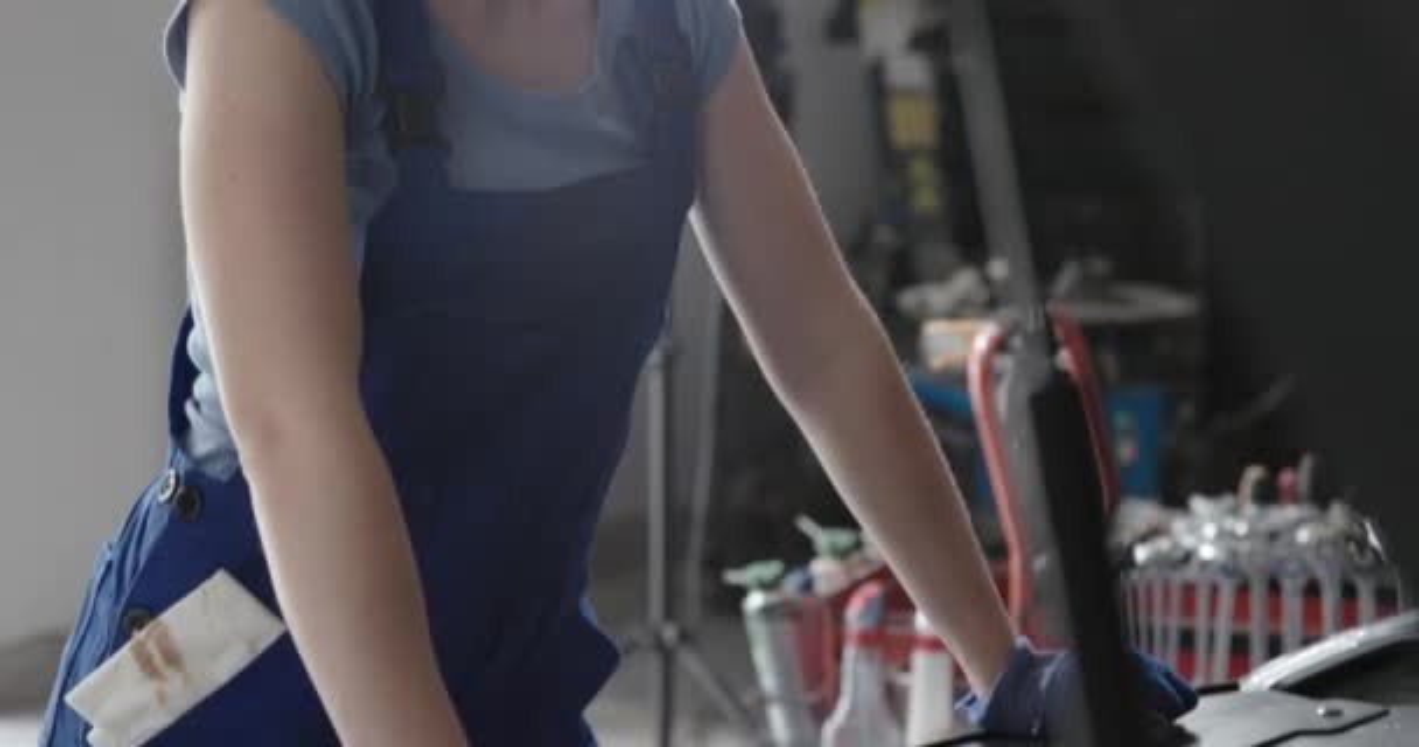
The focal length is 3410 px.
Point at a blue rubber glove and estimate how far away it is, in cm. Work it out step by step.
Pixel: (1053, 689)
Endpoints: (958, 703), (1186, 685)
Apparent span = √((1186 - 958)² + (703 - 685)²) = 229 px
Physical span ≈ 19.0 cm
Depth = focal length × physical span / apparent span = 3410 × 19.0 / 229 = 282.9 cm
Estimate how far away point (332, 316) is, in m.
2.578
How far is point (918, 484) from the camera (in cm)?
300.1
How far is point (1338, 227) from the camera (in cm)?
176.4
